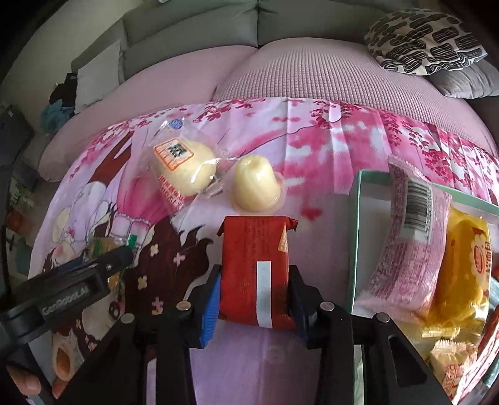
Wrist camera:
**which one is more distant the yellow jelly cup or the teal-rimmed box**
yellow jelly cup

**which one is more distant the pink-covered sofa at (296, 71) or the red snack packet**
pink-covered sofa

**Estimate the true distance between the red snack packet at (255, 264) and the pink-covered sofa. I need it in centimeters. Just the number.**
33.9

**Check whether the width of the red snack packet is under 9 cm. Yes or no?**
Yes

